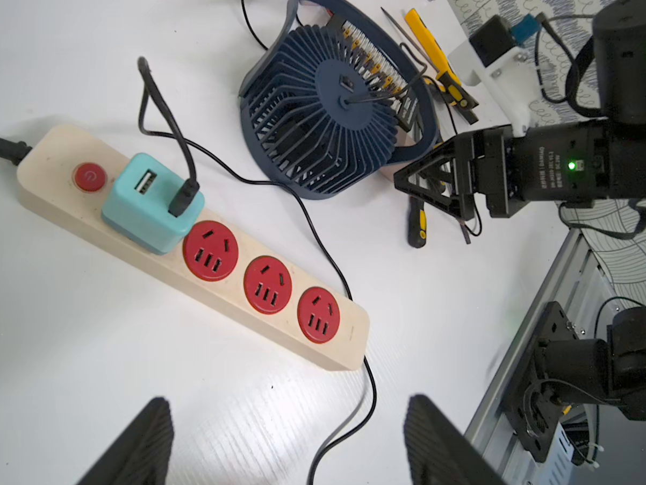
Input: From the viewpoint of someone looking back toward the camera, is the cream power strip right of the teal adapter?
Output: no
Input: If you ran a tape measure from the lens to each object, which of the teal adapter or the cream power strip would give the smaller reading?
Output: the teal adapter
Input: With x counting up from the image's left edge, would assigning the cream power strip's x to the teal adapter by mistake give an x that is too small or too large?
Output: too large
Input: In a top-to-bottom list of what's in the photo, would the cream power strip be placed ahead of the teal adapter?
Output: no
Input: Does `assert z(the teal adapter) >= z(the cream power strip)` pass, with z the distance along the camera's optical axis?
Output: no
